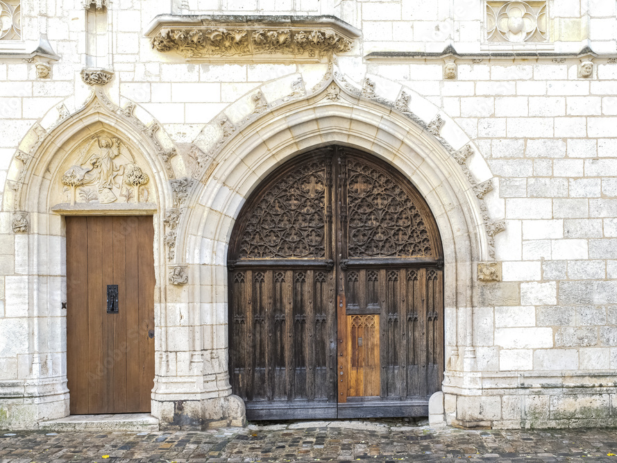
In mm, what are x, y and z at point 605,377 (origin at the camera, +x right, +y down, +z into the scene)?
(3074, 1516, 5853)

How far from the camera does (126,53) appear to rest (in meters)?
5.85

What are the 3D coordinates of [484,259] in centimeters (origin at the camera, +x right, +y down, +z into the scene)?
(182, 29, 582)

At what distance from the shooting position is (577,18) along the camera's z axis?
19.6 feet

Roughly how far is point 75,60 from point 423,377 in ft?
16.6

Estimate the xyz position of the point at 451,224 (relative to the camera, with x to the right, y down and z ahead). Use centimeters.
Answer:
(152, -7, 600)

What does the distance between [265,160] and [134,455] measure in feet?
10.3

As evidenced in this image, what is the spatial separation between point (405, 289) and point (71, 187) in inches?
149

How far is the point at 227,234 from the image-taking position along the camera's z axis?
236 inches

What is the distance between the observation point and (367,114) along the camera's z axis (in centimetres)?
594

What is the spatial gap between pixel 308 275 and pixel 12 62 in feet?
12.5

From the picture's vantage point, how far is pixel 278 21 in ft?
18.6

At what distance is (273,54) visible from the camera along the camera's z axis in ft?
19.3

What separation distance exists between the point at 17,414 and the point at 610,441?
19.2ft

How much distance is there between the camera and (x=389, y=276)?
6260 mm

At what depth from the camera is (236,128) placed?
19.1 ft

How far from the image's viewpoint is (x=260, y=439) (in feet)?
18.3

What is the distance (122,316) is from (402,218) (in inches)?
128
